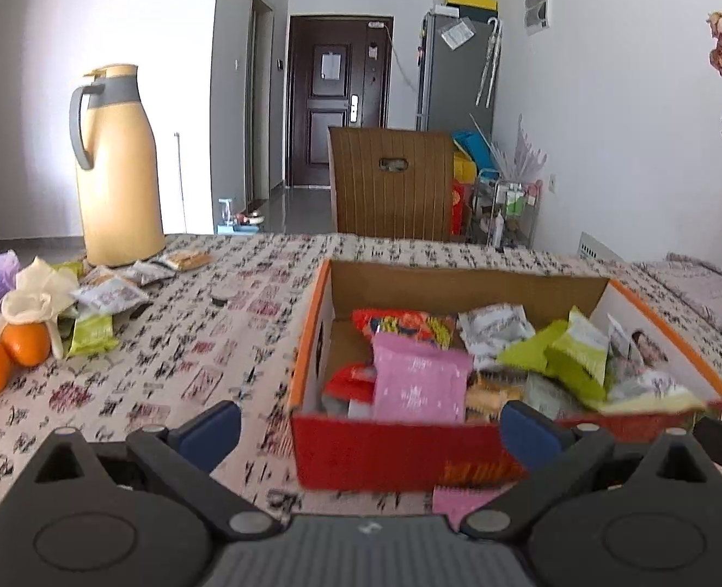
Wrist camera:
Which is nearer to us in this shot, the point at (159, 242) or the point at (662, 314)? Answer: the point at (662, 314)
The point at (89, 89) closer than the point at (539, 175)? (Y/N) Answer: Y
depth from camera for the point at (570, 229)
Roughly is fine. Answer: 163 centimeters
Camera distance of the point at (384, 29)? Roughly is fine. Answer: 394 centimeters
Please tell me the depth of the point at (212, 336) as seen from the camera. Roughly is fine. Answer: 40 centimeters
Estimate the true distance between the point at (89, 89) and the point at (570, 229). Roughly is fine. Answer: 178 centimeters
